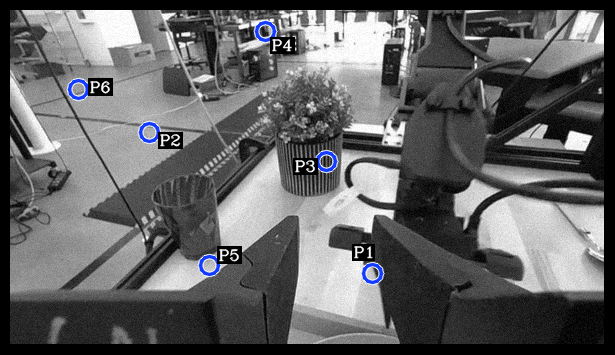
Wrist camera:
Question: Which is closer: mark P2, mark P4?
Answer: Closer: mark P2

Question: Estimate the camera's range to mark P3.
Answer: Roughly 0.58 m from the viewpoint.

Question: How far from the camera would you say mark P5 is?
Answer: Maybe 0.46 m.

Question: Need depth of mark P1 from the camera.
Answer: Approximately 0.43 m.

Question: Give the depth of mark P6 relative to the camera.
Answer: That's 4.45 m.

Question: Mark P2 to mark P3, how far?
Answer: The distance is about 2.96 m.

